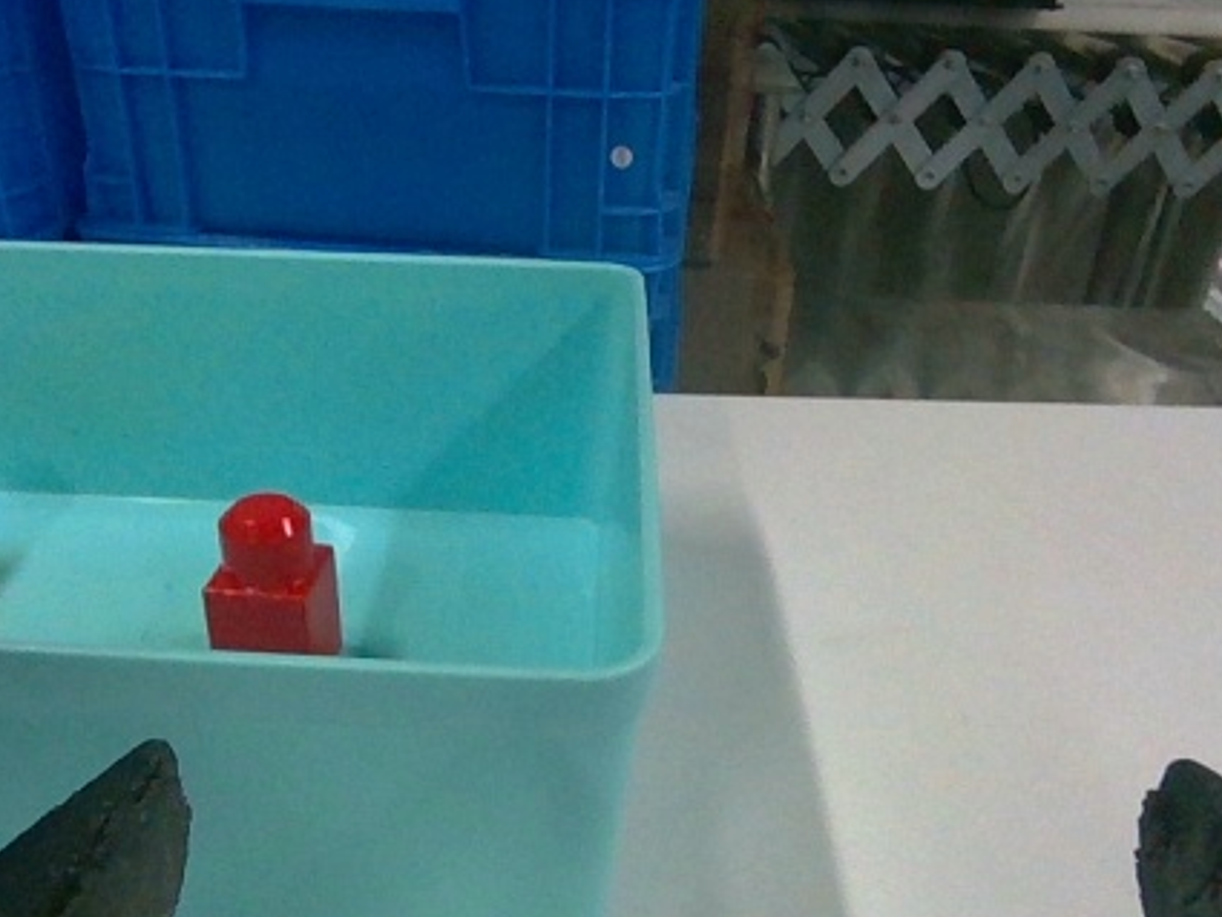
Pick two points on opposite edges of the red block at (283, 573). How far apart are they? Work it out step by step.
Real size ~ 3.4 cm
Edge pixels: (214, 573), (334, 573)
Apparent size = 334 - 214 = 120 px
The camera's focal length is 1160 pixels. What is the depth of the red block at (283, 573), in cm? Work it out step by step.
Depth = focal length * real size / apparent size = 1160 * 3.4 / 120 = 32.9 cm
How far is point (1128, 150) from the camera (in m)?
1.43
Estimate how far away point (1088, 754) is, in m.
0.34
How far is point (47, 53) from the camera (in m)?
0.57
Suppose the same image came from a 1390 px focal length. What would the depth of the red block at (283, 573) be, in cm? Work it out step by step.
Depth = focal length * real size / apparent size = 1390 * 3.4 / 120 = 39.4 cm
